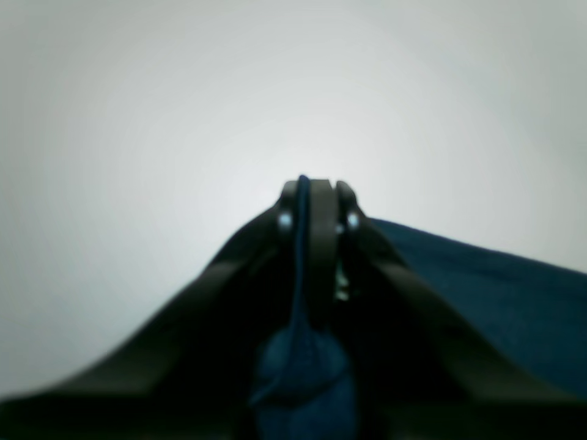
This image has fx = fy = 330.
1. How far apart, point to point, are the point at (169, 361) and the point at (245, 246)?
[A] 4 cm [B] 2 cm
A
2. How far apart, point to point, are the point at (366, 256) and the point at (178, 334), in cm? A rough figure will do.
5 cm
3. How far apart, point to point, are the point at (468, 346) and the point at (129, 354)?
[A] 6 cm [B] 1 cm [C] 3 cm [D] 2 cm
A
